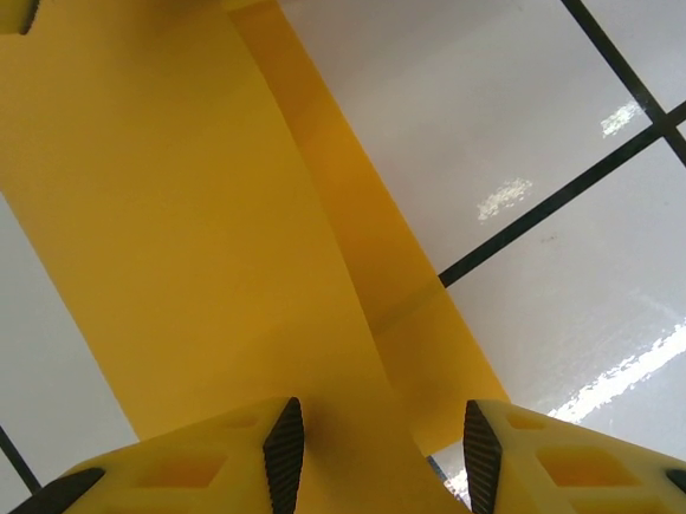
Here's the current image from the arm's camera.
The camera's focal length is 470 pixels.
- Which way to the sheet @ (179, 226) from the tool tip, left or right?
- Left for the sheet @ (179, 226).
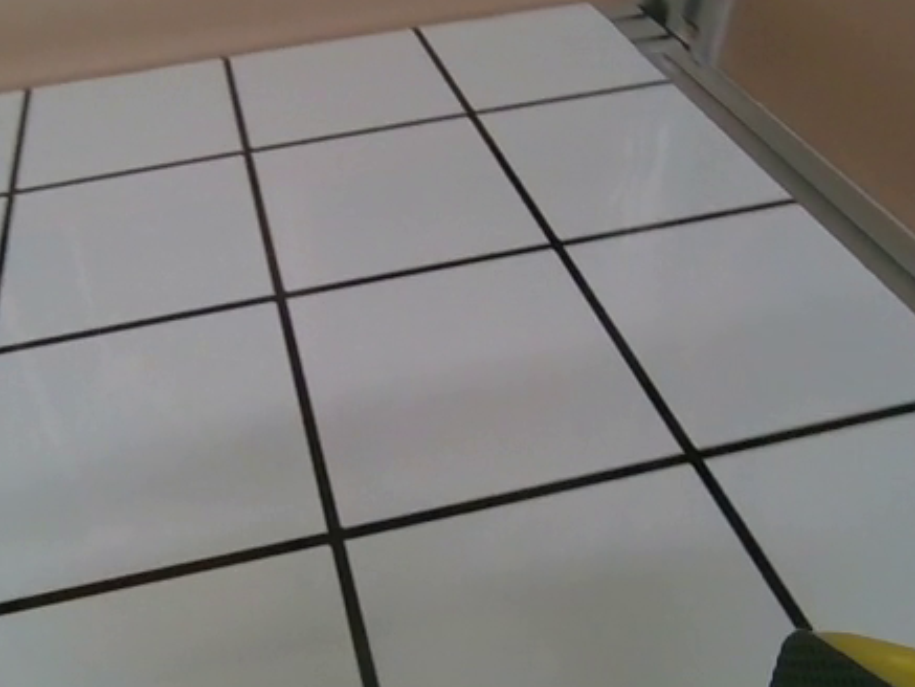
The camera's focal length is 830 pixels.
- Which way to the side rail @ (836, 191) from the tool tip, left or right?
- Right for the side rail @ (836, 191).
